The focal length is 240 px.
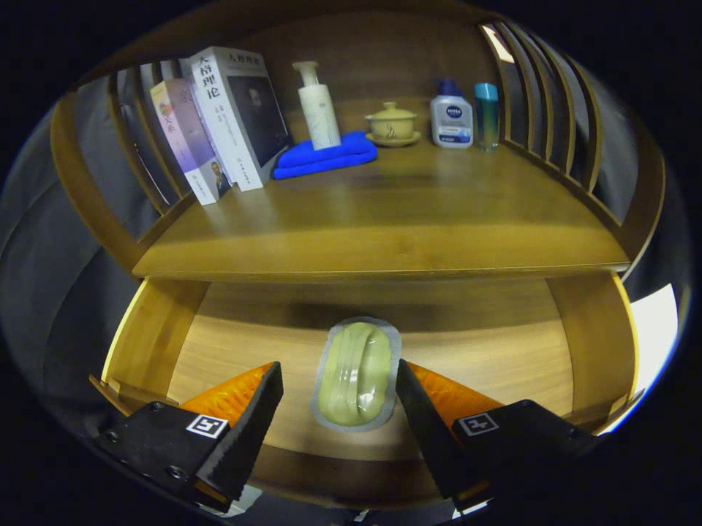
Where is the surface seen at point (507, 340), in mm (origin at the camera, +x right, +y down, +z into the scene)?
(157, 86, 190)

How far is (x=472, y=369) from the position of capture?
0.180 metres

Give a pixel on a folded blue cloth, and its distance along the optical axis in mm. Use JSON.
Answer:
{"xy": [324, 157], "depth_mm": 277}

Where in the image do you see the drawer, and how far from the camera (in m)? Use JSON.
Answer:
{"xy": [474, 341], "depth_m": 0.200}

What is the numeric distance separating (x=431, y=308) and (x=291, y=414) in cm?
18.9

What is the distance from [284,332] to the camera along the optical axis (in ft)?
0.825

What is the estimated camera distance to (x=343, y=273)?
15.3cm

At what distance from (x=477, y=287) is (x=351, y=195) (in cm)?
17.8

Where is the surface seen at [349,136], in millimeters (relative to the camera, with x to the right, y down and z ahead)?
(0, -238, 343)

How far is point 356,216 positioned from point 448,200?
8.6cm

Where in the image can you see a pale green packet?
[357, 374]

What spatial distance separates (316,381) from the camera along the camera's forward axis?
0.202m

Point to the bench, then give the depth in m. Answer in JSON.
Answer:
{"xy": [381, 226], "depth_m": 0.182}

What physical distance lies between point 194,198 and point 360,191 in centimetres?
27.3

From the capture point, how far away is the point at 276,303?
0.283 metres

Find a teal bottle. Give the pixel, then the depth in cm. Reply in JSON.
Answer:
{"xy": [486, 115], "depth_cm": 24.1}

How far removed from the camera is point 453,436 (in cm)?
5.7

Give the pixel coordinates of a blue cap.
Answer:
(448,88)

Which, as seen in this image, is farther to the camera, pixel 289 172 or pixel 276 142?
pixel 276 142

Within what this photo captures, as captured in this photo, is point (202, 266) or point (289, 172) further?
point (289, 172)

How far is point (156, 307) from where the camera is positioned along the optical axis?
0.218 metres

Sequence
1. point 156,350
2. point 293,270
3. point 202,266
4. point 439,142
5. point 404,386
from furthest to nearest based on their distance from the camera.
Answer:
1. point 439,142
2. point 156,350
3. point 202,266
4. point 293,270
5. point 404,386

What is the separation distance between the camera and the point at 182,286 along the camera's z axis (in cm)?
26.7
